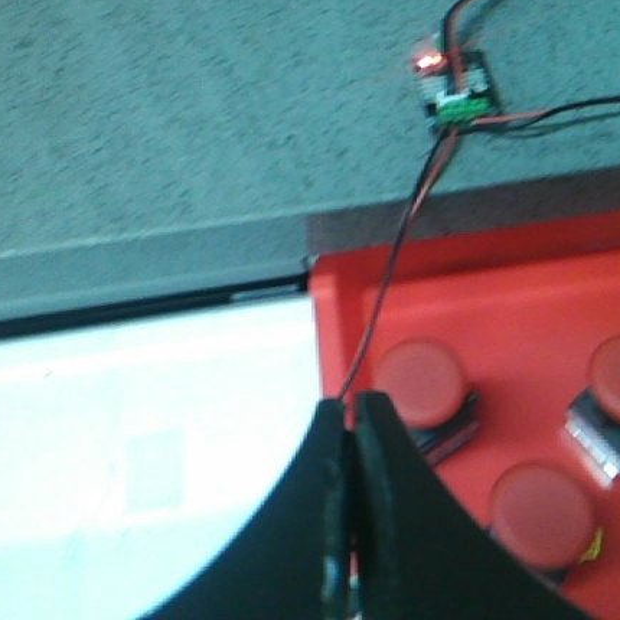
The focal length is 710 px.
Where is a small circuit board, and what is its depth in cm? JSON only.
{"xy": [449, 108], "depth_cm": 31.8}
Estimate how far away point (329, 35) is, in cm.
37.3
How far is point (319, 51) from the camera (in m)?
0.368
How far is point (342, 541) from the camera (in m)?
0.078
